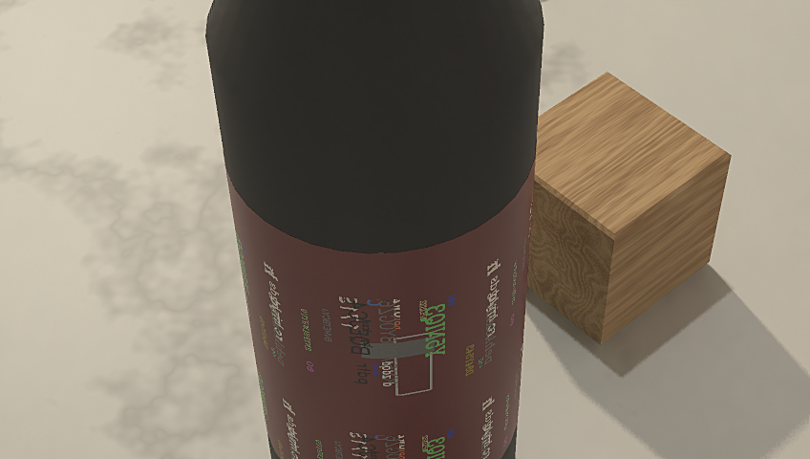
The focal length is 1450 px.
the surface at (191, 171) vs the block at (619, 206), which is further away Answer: The surface at (191, 171)
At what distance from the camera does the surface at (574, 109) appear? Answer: 0.495 meters
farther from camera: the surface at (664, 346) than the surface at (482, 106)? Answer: Yes
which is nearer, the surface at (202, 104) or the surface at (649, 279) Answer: The surface at (649, 279)
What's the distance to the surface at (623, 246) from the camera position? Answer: 0.463 meters
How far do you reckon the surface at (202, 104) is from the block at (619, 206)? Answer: 0.196 meters
